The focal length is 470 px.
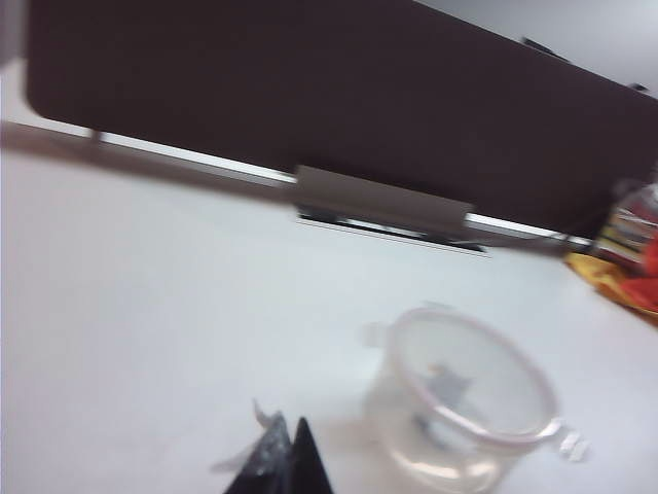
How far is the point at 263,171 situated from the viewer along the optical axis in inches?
32.78

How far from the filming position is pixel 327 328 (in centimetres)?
52.3

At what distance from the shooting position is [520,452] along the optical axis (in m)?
0.35

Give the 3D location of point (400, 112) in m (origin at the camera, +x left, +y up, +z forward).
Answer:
(-0.105, 0.226, 0.781)

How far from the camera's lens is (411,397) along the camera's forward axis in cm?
37.6

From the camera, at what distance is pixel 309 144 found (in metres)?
0.78

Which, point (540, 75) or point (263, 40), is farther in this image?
point (540, 75)

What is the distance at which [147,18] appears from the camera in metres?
0.63

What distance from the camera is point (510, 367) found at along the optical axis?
46.4cm

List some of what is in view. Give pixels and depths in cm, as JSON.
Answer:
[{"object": "box", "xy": [411, 453], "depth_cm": 41.1}, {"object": "grey bracket", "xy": [380, 204], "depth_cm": 85.0}, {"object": "lid", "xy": [468, 376], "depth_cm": 41.5}]

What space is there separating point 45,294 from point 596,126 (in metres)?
0.92

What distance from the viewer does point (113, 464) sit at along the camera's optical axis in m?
0.32

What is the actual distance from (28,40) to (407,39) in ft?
1.73

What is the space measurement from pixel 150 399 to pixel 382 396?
0.21m

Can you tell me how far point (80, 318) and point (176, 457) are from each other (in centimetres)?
16.5

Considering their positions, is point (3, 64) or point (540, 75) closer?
point (540, 75)

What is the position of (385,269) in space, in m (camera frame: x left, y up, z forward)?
(-0.070, -0.031, 0.690)

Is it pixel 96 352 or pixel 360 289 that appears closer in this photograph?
pixel 96 352
